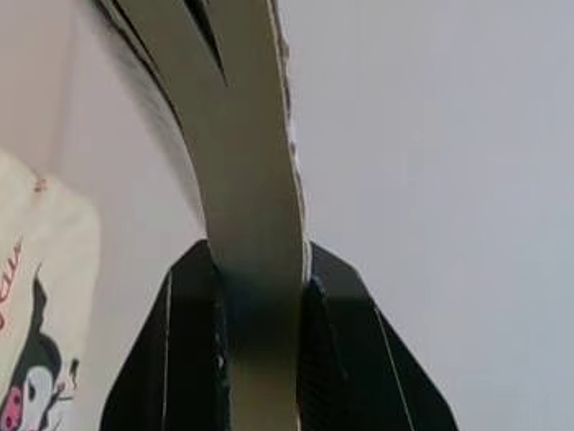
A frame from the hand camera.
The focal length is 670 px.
- distance camera point (106, 428)
- 71 mm.
- distance camera point (10, 430)
- 492 mm.
- From the camera, how far is point (517, 20)?
- 849 mm.
